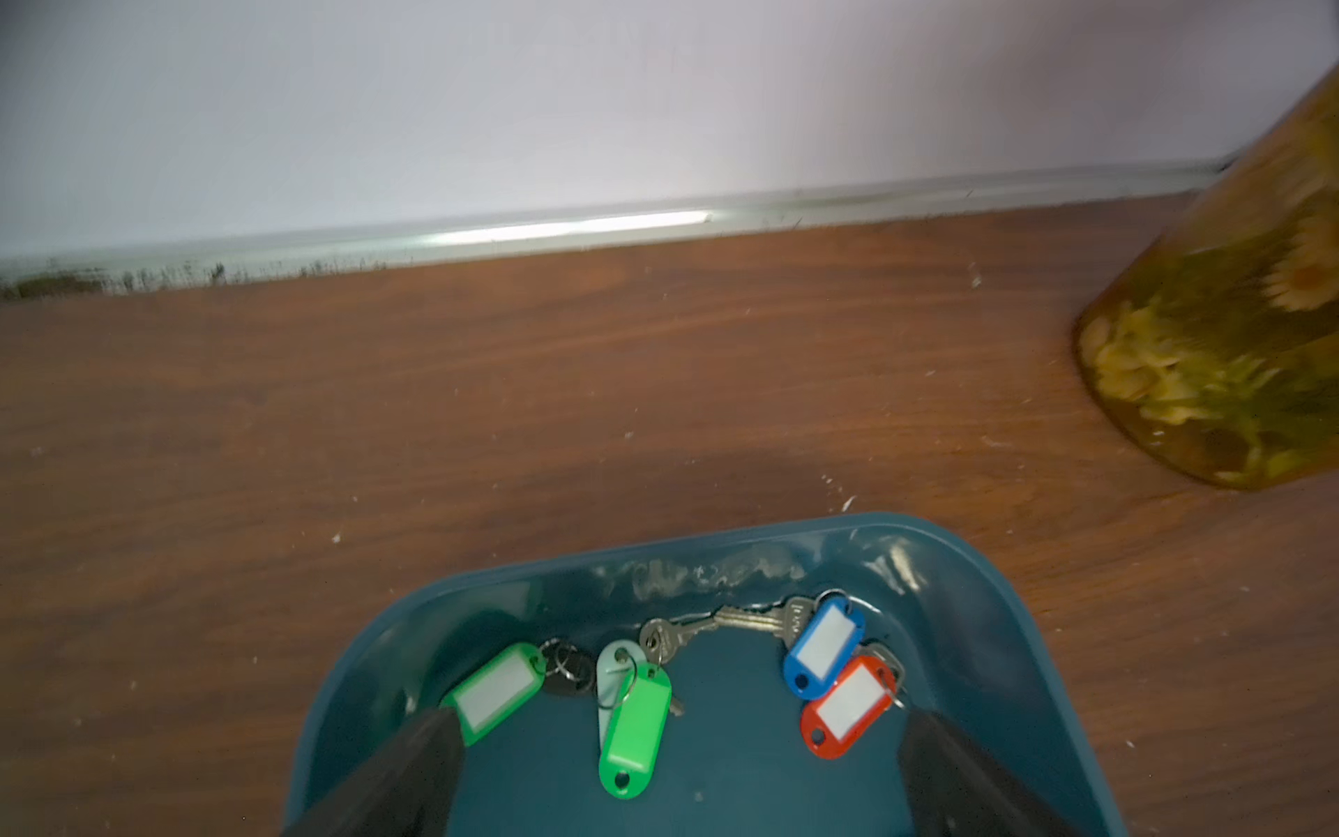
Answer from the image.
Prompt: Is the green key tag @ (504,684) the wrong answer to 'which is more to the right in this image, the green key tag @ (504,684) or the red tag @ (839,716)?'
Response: yes

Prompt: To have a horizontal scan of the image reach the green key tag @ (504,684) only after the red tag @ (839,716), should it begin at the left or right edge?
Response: right

